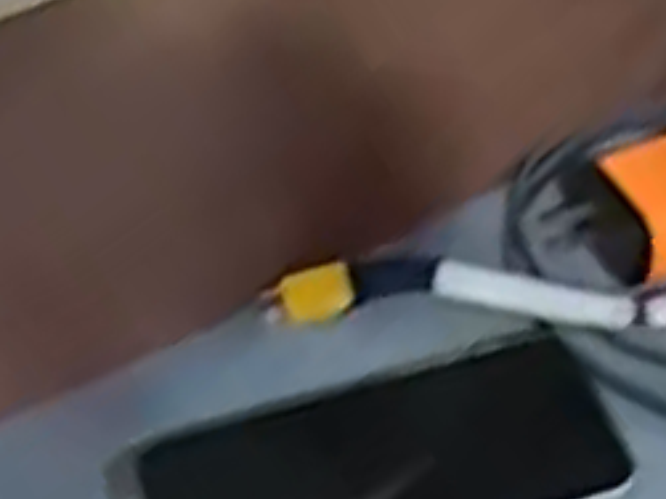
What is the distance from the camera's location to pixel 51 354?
566mm

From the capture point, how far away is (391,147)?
59.1 cm

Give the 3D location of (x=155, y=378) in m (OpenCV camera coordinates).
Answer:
(-0.058, 0.042, 0.573)

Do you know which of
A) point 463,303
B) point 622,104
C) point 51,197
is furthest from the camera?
point 622,104

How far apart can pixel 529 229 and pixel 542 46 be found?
2.58 inches

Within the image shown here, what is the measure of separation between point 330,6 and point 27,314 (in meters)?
0.136

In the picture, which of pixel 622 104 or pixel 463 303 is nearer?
pixel 463 303

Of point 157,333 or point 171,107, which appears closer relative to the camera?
point 171,107

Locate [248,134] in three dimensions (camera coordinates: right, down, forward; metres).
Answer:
(-0.027, -0.037, 0.551)

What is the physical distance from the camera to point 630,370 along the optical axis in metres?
0.551

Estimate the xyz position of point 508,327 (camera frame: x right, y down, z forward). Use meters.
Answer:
(0.059, 0.026, 0.577)

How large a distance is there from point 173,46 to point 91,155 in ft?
0.137

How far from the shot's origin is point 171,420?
1.858ft

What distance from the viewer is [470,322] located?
580mm

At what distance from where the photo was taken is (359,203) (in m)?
0.598

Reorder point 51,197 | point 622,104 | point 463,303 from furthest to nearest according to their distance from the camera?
point 622,104 > point 463,303 > point 51,197

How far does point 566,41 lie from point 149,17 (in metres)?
0.176

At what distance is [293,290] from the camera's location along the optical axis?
58.6cm

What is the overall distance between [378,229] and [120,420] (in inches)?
4.54

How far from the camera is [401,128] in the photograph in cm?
58.8

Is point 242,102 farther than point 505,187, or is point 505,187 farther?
point 505,187

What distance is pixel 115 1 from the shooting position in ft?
1.604
